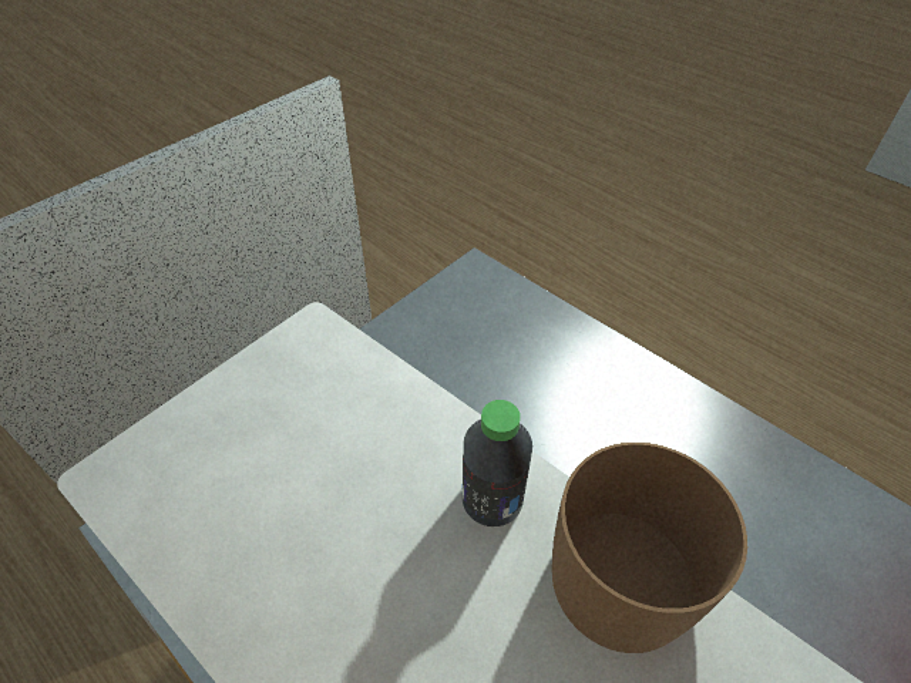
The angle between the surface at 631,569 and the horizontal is 0 degrees.
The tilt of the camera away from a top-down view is 42 degrees.
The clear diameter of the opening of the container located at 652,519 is 12 cm.
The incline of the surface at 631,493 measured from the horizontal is 86 degrees.
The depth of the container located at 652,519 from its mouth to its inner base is 11 cm.
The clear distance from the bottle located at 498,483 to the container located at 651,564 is 4 cm.
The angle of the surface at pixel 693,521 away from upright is 3 degrees.
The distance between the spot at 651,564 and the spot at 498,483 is 15 cm.
